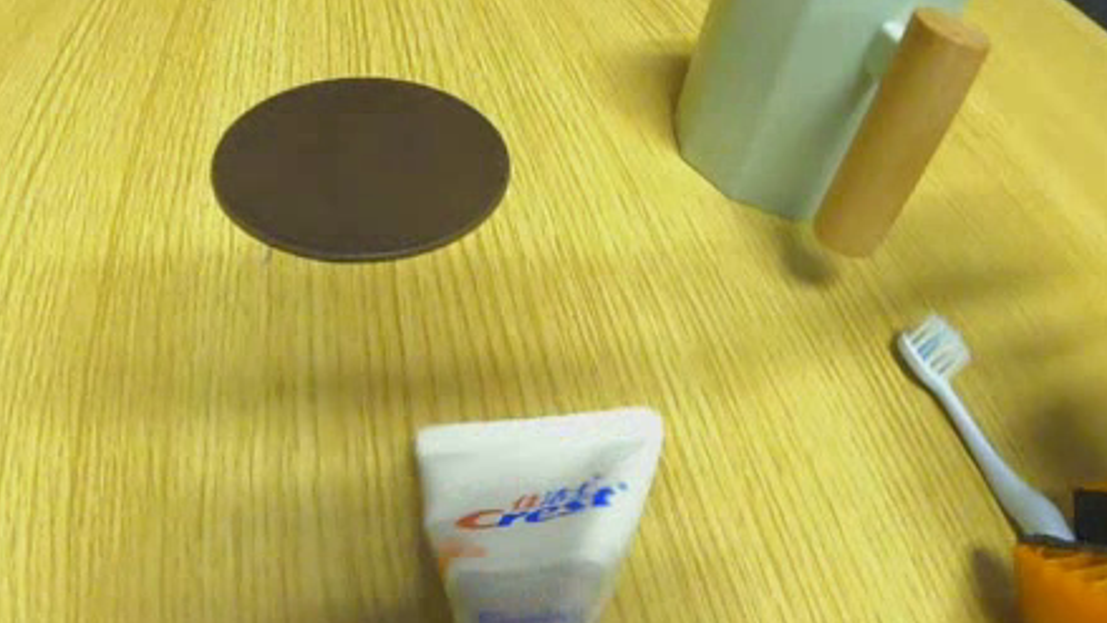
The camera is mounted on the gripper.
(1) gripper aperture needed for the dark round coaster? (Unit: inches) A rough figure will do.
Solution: about 4in
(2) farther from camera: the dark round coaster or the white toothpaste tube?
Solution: the dark round coaster
